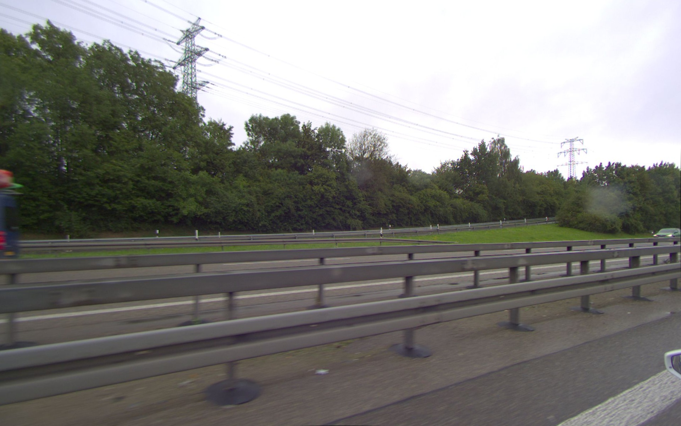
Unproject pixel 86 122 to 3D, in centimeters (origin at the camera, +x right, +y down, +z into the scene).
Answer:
(-2116, -737, 2879)

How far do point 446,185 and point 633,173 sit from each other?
3758cm

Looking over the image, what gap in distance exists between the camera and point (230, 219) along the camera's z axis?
121ft

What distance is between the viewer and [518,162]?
76.9 m

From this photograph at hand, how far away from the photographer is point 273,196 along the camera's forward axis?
1530 inches

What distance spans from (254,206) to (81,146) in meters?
15.5

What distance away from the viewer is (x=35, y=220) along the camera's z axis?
11390 millimetres

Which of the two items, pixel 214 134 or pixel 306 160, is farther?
pixel 306 160

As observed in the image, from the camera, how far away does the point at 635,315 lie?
572 cm

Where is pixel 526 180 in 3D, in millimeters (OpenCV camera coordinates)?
(41477, -7709, 78889)

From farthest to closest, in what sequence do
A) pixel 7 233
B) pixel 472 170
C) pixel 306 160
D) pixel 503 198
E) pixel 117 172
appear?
pixel 472 170 → pixel 503 198 → pixel 306 160 → pixel 117 172 → pixel 7 233

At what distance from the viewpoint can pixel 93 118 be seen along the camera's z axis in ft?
98.3

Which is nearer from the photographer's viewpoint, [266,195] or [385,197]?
[266,195]

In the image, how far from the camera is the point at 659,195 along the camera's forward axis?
69750mm

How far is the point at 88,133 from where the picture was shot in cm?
2805

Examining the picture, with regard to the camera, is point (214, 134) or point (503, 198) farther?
point (503, 198)

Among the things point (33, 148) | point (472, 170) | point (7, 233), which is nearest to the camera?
point (7, 233)

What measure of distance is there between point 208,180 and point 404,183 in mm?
32017

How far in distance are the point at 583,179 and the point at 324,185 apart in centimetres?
5451

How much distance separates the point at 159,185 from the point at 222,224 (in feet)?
23.0

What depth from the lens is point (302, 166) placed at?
147 ft

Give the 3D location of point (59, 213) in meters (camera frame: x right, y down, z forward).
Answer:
(-9.66, -0.07, 11.87)

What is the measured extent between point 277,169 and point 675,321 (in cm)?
3883
